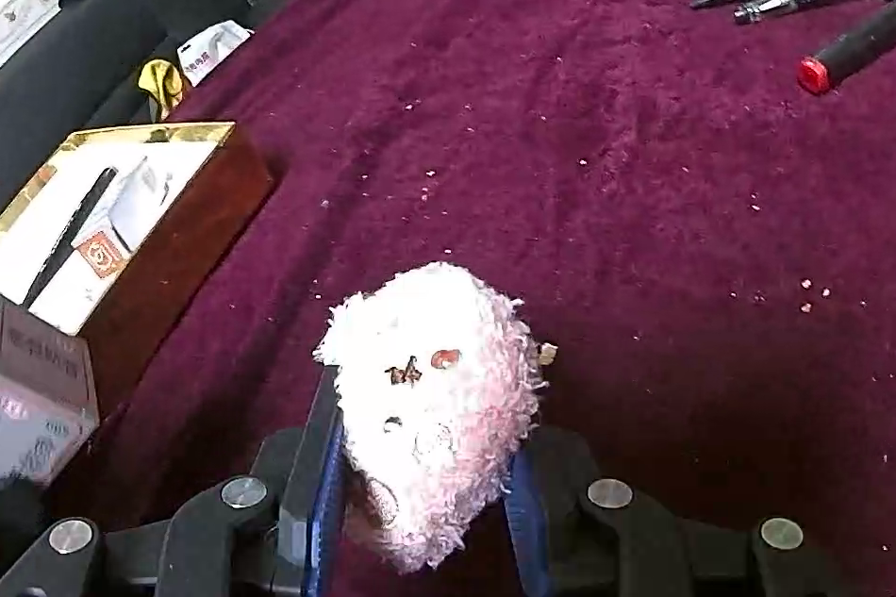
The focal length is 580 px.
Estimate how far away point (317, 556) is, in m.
0.070
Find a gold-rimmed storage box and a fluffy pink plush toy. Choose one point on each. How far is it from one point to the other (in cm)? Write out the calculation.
Gold-rimmed storage box: at (229, 186), depth ≈ 27.9 cm
Fluffy pink plush toy: at (441, 412), depth ≈ 9.2 cm
Difference across the image ≈ 11.2 cm
Depth difference = 27.9 − 9.2 = 18.7 cm
Distance = √(difference across the image² + depth difference²) = √(11.2² + 18.7²) = 21.8 cm
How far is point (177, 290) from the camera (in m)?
0.260
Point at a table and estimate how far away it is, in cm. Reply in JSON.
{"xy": [710, 242], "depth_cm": 17.1}
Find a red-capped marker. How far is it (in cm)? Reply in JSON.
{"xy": [880, 35], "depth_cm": 18.3}
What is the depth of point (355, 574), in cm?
14.4
